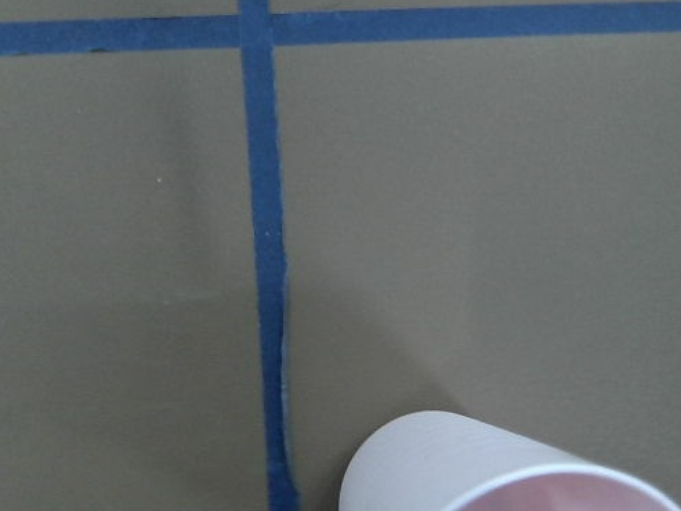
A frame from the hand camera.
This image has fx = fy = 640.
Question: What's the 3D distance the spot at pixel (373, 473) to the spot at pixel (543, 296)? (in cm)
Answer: 8.3 centimetres

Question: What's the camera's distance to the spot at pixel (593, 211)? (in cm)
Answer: 21.9 centimetres

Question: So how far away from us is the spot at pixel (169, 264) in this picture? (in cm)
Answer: 20.6 centimetres

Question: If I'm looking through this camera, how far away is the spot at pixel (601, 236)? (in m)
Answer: 0.219 metres

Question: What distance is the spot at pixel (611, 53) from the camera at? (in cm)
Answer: 21.7 centimetres

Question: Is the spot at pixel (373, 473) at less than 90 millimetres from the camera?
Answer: no

